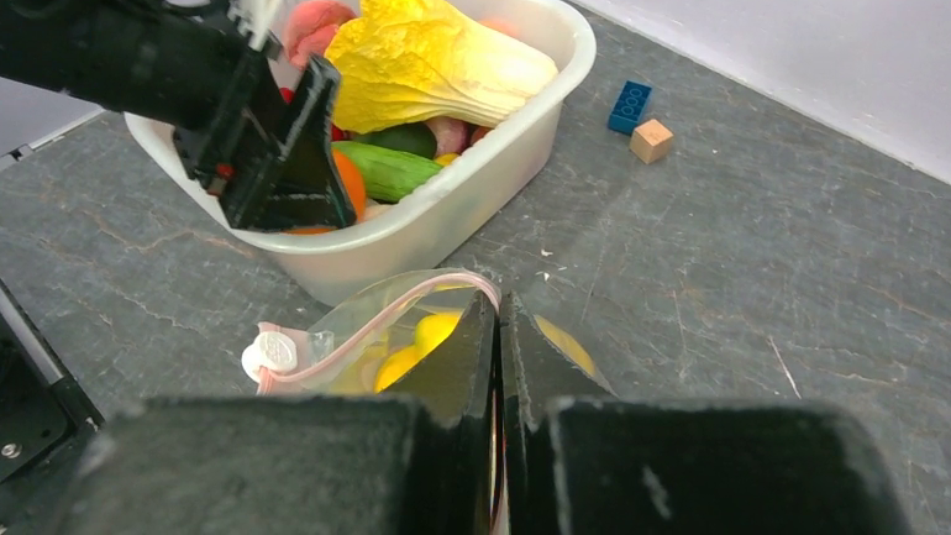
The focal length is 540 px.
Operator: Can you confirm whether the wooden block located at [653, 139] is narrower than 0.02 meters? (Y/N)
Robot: N
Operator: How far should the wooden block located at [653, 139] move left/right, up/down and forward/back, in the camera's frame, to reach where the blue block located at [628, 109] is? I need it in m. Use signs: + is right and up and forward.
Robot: (-0.018, +0.040, +0.037)
